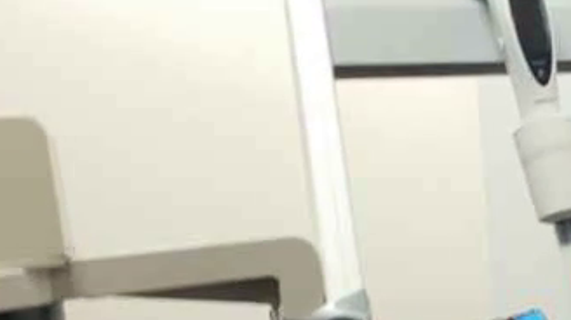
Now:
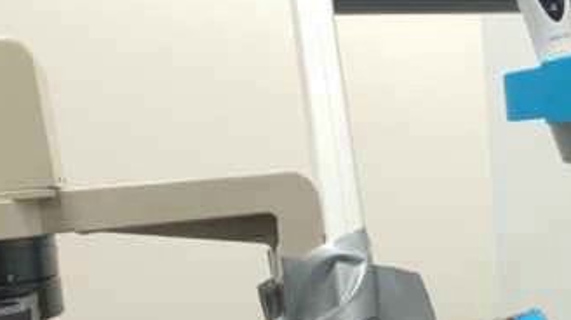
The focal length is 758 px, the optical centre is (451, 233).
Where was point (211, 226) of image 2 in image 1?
[215, 290]
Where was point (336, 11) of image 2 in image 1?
[337, 78]
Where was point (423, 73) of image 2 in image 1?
[419, 123]
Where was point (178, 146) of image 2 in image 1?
[178, 197]
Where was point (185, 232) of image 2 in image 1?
[190, 295]
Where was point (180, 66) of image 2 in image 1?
[180, 119]
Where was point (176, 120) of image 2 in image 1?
[176, 172]
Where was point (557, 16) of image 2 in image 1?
[544, 81]
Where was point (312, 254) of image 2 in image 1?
[313, 316]
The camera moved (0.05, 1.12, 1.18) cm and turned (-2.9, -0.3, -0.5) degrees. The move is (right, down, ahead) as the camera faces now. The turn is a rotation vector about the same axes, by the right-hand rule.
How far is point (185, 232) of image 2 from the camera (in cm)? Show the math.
In image 1: (190, 295)
Lens distortion: small
Corrected for the turn = (190, 295) rotated by (2.9, 0.3, 0.5) degrees = (195, 254)
Shift in y = 254 - 232 = 22 px
Pixels from centre = 254 - 233 = 21 px
Depth = (focal length * move down - pixels from centre * move ahead) / shift = (758 * 1.12 - 21 * 1.18) / 22 = (848.96 - 24.78) / 22 = 824.18 / 22 = 37.5 cm
